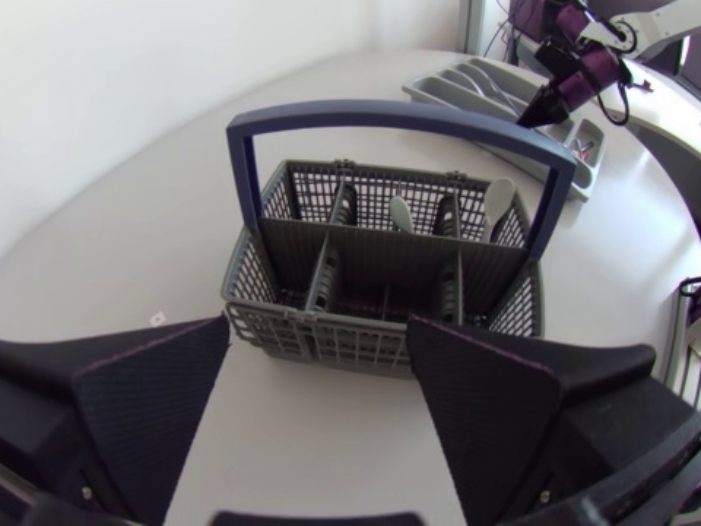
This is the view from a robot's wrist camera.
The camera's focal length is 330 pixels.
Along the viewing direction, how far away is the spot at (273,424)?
26.6 cm
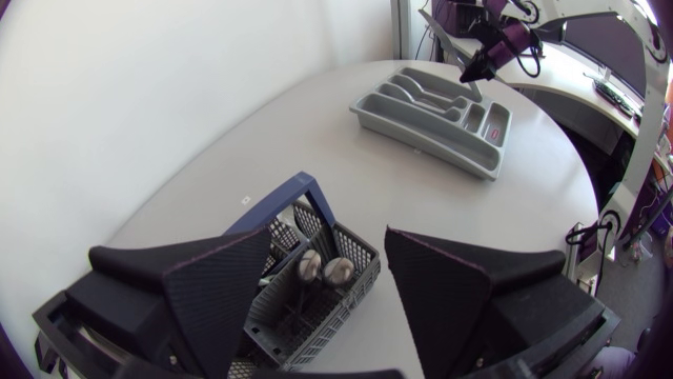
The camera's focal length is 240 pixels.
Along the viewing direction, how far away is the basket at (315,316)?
26.8 cm
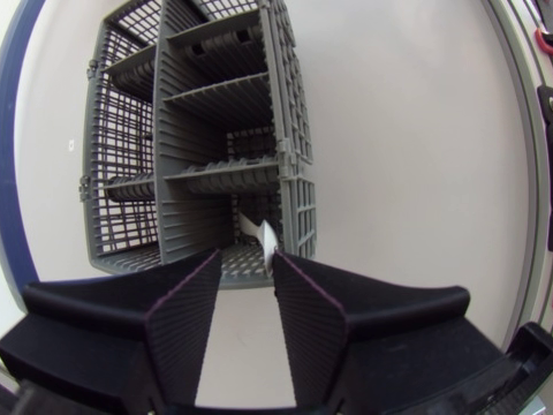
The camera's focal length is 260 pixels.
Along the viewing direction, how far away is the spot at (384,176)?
21.9 cm
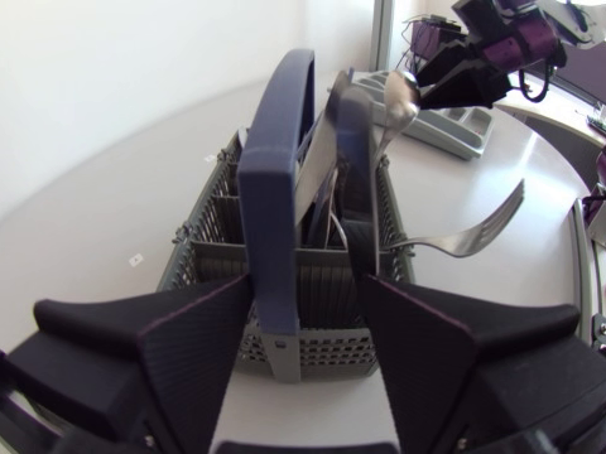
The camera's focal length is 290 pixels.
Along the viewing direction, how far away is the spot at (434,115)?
53.2 cm
